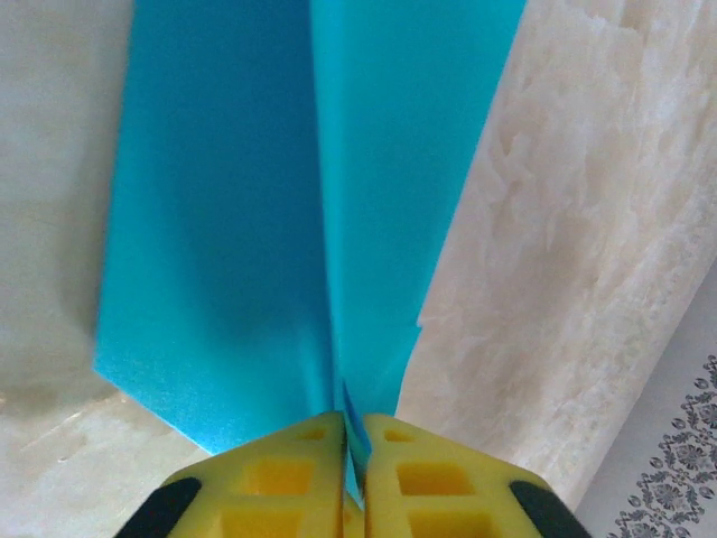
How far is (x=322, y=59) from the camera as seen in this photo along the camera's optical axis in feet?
0.284

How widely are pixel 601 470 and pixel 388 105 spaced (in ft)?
2.212

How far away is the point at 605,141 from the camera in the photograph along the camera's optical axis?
0.195m

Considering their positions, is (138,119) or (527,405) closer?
(138,119)

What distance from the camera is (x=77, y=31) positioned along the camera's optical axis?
0.063 metres

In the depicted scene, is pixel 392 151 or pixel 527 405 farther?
pixel 527 405

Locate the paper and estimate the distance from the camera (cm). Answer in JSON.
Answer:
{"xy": [224, 224], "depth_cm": 8.6}

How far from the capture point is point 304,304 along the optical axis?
0.106 metres

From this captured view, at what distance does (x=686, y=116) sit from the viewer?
0.833ft

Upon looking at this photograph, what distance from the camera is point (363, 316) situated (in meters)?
0.127

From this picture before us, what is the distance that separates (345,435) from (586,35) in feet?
0.517

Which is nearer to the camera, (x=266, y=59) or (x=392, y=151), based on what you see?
(x=266, y=59)

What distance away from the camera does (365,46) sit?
0.093 m

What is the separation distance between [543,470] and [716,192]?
28.9 centimetres

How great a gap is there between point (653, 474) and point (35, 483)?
0.699 metres

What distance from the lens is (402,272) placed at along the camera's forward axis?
0.430 ft

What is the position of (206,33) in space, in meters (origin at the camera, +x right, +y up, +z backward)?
(-0.024, 0.039, -0.072)

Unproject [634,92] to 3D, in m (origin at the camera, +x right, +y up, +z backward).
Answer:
(0.127, 0.081, -0.196)
